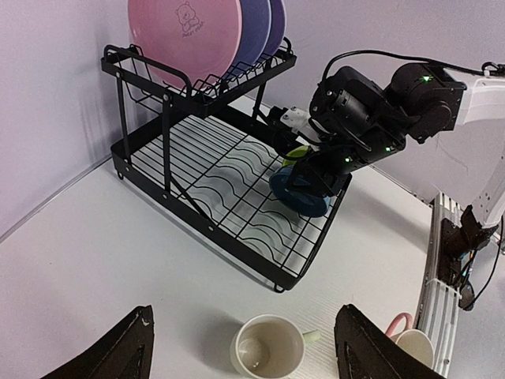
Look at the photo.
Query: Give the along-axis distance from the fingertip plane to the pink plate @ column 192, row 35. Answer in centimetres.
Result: 30.0cm.
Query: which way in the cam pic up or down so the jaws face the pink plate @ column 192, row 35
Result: Up.
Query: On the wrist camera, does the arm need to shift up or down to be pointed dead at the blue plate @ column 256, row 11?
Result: Up.
